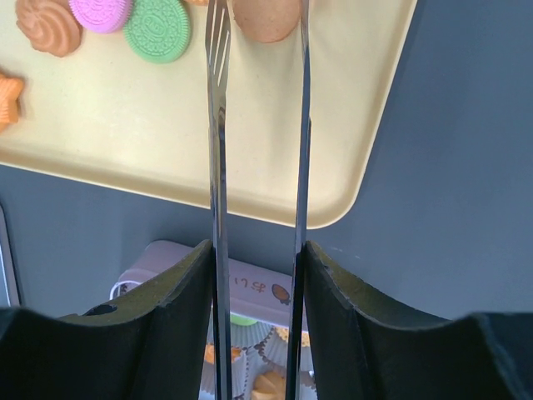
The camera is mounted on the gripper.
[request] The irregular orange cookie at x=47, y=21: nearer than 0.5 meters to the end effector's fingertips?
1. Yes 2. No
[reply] 1
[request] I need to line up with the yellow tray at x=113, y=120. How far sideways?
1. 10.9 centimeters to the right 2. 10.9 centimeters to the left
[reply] 2
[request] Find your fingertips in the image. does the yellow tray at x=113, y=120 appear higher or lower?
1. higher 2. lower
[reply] 1
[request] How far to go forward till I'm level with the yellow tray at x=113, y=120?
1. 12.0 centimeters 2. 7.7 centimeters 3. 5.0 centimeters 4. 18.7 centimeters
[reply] 1
